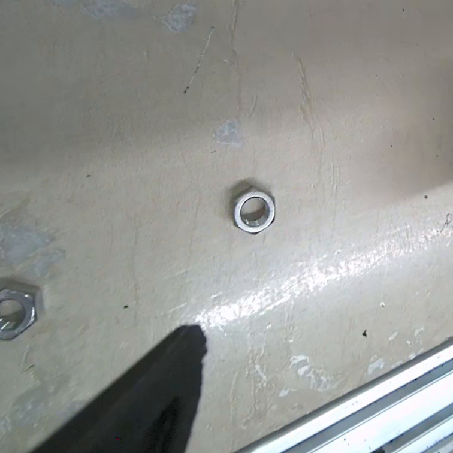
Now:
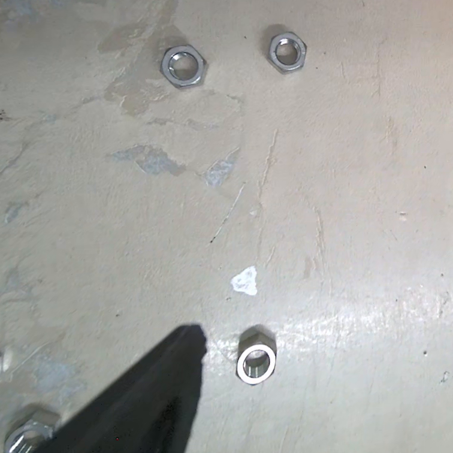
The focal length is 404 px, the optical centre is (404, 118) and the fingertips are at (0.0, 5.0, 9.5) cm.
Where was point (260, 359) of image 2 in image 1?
[258, 209]
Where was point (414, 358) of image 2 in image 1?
[416, 203]
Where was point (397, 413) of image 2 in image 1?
[406, 257]
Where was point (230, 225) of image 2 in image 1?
[204, 73]
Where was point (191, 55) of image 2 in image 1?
out of view
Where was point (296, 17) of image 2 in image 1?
out of view
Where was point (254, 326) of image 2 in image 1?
[246, 179]
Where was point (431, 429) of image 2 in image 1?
[440, 270]
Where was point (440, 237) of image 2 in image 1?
[428, 81]
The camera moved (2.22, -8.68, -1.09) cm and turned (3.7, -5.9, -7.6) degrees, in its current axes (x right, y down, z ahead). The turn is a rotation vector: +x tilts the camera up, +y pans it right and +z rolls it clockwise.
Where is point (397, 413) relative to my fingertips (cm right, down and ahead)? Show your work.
Match in image 1: (406, 257)
Lens distortion: small, but non-square pixels can throw off triangulation
Depth: about 29.2 cm
Right of the camera: about -0.5 cm
Down from the camera: about 20.0 cm
Offset = (right, down, depth) - fingertips = (-0.5, 20.0, 29.2) - (0.0, 5.0, 9.5) = (-0.5, 15.0, 19.7) cm
Between the fingers? no
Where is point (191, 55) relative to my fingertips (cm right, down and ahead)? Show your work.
Match in image 1: out of view, so can't triangulate
Depth: about 24.8 cm
Right of the camera: about -13.1 cm
Down from the camera: about -3.6 cm
Offset = (right, down, depth) - fingertips = (-13.1, -3.6, 24.8) - (0.0, 5.0, 9.5) = (-13.1, -8.6, 15.3) cm
Between the fingers? no
